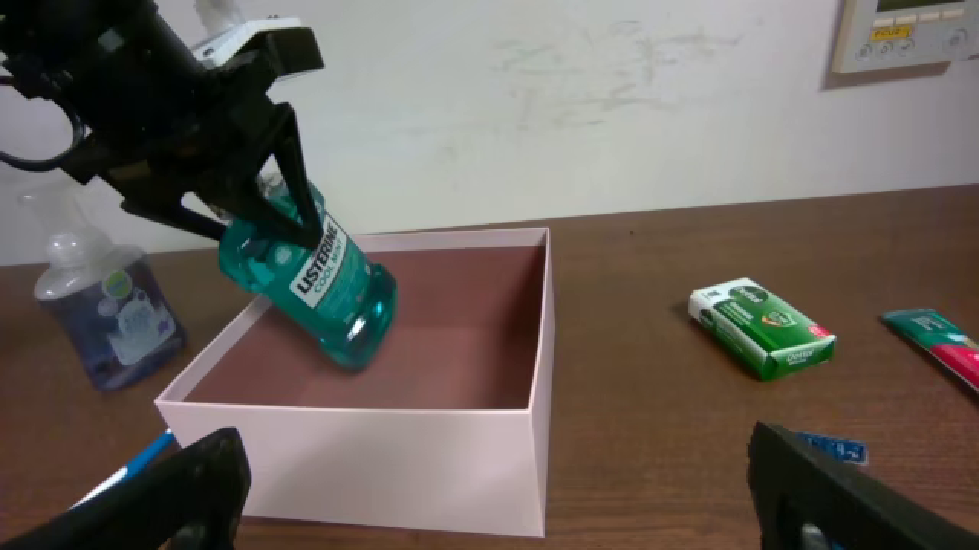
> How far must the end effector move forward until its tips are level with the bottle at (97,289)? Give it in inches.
10.9 in.
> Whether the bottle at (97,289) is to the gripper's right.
No.
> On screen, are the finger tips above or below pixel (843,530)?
Above.
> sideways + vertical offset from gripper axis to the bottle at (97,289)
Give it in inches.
12.3 in left, 4.1 in down.
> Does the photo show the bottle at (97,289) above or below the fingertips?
Above.
